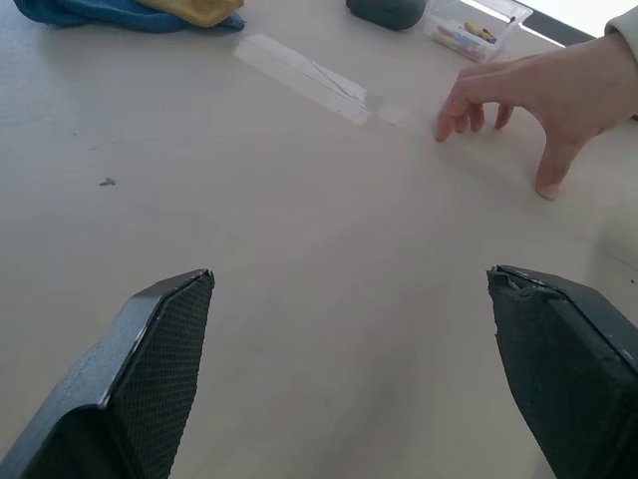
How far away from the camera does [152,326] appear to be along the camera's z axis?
6.8 centimetres

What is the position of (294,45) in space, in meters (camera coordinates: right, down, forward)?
(-0.019, -0.189, 0.383)

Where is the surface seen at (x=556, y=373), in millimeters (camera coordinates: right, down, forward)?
(44, 24, 69)

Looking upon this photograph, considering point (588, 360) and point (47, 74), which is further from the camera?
point (47, 74)

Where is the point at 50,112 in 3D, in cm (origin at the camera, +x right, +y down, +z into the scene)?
(-17.3, -8.3, 25.6)

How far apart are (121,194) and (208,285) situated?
153 millimetres

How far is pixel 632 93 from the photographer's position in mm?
260

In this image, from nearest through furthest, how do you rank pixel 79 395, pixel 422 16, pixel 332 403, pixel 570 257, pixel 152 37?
pixel 79 395 → pixel 332 403 → pixel 570 257 → pixel 152 37 → pixel 422 16

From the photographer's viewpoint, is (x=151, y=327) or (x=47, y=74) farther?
(x=47, y=74)

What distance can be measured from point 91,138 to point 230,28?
203 millimetres

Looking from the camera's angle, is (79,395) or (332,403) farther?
(332,403)

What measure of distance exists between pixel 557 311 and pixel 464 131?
0.31 m

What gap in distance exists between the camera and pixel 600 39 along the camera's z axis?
0.27m

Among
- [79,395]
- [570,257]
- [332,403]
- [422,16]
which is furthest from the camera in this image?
[422,16]

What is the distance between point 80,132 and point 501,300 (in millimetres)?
263

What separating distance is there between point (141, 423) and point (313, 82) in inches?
13.10

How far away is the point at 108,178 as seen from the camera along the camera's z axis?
229 millimetres

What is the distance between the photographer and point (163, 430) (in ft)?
0.22

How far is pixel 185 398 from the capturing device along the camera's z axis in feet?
0.26

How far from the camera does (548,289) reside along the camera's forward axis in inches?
3.01

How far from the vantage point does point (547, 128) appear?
0.29 m

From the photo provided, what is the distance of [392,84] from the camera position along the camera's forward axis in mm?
374

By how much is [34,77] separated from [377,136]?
25.5 cm
